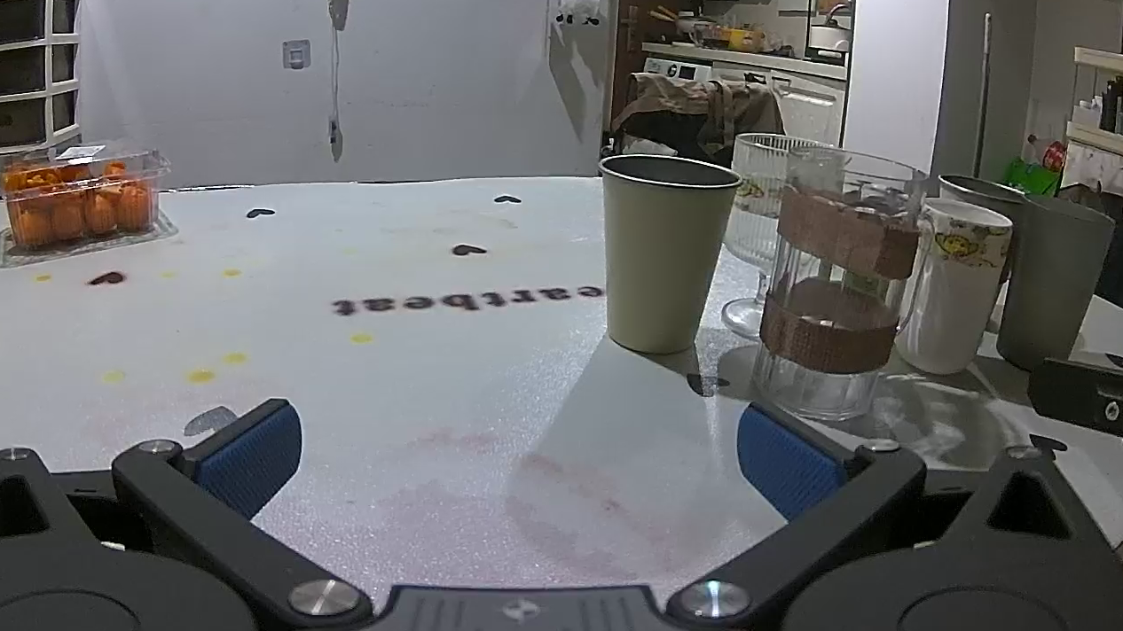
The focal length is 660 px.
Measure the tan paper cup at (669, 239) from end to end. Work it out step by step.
Actual size ≈ 12.1 cm
Opposite edges: (669, 157), (669, 353)
Size in the image = 353 - 157 = 196 px
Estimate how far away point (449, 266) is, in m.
0.500
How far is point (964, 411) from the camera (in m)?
0.307
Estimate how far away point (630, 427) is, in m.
0.303
